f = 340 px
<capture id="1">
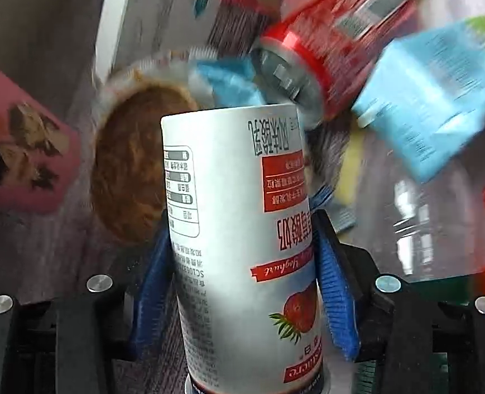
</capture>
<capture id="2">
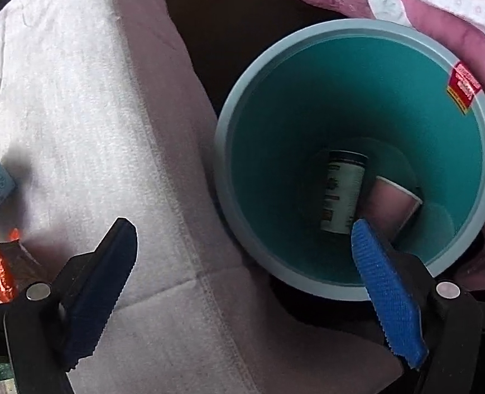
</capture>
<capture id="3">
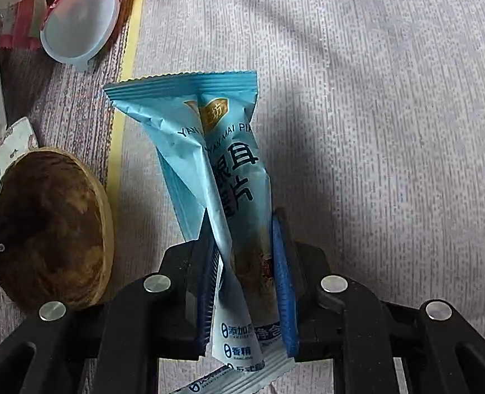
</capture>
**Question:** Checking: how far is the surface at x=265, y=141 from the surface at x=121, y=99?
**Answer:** Roughly 7.3 cm in a straight line.

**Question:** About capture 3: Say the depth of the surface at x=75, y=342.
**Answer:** I'd estimate 7.0 cm.

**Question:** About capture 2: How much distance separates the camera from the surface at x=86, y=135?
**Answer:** Close to 26.3 cm.

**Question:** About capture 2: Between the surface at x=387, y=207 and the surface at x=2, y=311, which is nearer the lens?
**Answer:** The surface at x=2, y=311, by the look of it.

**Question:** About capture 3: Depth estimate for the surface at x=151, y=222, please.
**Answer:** Estimated at 18.1 cm.

